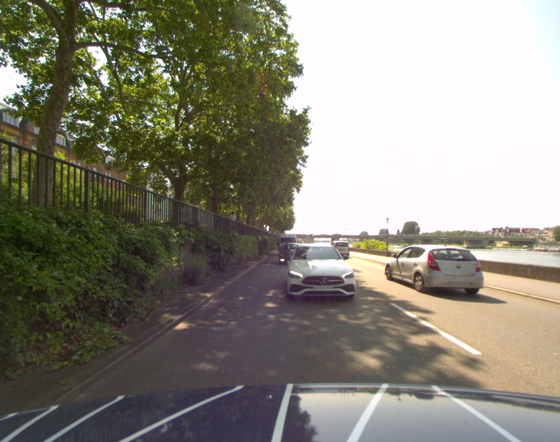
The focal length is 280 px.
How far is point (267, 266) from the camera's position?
18.3 meters

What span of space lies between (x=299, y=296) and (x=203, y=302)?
8.14ft

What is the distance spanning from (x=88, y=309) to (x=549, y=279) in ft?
47.2

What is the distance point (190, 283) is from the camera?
903 centimetres

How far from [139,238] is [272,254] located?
27.6 m

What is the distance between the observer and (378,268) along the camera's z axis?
17.2 metres

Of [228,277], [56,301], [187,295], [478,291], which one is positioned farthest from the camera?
[228,277]

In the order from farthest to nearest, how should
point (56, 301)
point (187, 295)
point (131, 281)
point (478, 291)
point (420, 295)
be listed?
point (420, 295), point (187, 295), point (478, 291), point (131, 281), point (56, 301)

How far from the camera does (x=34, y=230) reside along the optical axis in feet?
11.8

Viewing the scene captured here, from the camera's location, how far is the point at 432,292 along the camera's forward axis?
741 cm

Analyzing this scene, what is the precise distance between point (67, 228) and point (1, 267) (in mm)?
1224

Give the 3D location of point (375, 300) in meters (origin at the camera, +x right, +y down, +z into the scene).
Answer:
(2.70, 2.22, 7.61)

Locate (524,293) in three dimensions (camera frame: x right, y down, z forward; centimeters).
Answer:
(783, 233, 852)

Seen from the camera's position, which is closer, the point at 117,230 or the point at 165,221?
the point at 117,230

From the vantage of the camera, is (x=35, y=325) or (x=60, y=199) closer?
(x=35, y=325)

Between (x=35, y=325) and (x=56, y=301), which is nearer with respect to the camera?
(x=35, y=325)

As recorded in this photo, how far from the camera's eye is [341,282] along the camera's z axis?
7.39m

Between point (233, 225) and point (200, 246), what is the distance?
24.9 ft

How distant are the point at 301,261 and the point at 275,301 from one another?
2.14 metres

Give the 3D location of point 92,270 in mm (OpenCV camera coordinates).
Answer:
(-2662, 724, 4104)

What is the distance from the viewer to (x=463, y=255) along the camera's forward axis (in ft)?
23.2

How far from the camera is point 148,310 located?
552 cm

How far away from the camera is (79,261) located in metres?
3.96
